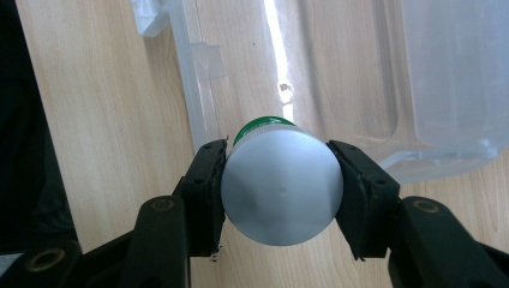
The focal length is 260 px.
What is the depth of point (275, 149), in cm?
8.3
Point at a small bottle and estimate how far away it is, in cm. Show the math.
Location: (281, 184)
Endpoints: (226, 162), (338, 207)
Size in the image = sqrt((338 - 226)^2 + (207 - 162)^2) = 121 px
Actual size ≈ 4.0 cm
Distance from the camera = focal length * actual size / size in the image = 260 * 4.0 / 121 = 8.6 cm
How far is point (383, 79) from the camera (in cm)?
24.8
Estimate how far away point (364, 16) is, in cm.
24.2
